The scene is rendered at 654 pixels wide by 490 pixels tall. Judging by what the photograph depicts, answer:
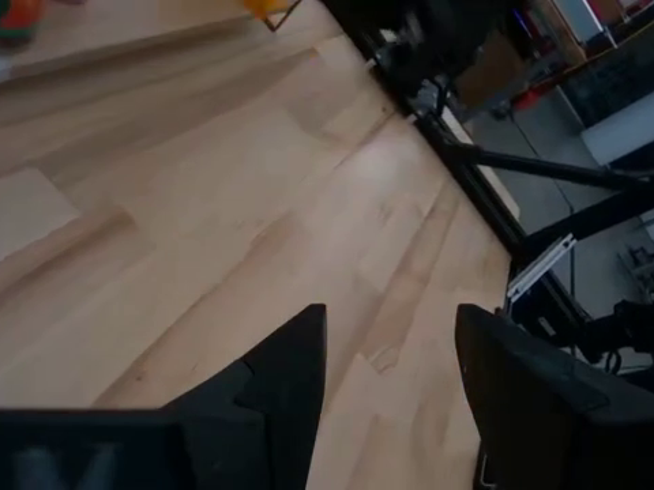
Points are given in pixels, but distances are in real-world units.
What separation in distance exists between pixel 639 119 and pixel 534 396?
6081mm

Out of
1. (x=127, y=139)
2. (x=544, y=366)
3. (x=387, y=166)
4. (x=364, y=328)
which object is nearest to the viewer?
(x=544, y=366)

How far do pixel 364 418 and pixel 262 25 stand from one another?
466mm

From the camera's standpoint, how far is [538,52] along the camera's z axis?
8.114 feet

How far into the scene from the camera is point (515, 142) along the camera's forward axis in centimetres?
382.6

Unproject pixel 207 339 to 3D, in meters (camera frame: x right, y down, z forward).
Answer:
(-0.087, 0.069, 0.328)

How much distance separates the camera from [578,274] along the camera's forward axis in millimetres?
3653

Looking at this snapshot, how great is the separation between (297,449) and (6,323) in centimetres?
24.8

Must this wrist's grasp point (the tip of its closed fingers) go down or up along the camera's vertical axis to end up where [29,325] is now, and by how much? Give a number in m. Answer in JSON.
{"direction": "down", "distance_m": 0.026}

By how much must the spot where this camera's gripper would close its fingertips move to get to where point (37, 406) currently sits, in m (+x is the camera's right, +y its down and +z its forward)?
(-0.174, 0.068, 0.139)

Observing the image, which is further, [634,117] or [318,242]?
[634,117]

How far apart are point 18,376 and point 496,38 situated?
2869 millimetres

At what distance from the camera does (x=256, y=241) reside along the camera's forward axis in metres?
0.396

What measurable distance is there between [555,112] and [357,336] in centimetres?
557.0

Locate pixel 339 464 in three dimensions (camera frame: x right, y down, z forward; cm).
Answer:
(1.1, 18.1, 36.0)

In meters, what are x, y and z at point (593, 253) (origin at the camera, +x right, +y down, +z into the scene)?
(2.644, 0.087, 4.191)

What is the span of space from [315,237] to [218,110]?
0.505ft

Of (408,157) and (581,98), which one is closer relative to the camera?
(408,157)

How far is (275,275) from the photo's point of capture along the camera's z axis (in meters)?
0.395

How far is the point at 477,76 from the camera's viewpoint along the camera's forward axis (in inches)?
104.33

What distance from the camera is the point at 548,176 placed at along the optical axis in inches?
27.12

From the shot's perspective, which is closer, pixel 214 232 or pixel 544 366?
pixel 544 366

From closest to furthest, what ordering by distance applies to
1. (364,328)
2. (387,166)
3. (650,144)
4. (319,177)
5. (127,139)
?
(127,139) → (364,328) → (319,177) → (387,166) → (650,144)

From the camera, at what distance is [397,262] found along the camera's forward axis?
0.533 metres

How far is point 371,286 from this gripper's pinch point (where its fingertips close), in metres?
0.371

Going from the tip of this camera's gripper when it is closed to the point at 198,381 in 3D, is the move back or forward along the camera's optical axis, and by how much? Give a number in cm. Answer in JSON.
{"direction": "forward", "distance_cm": 20.4}

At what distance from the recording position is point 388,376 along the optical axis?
440mm
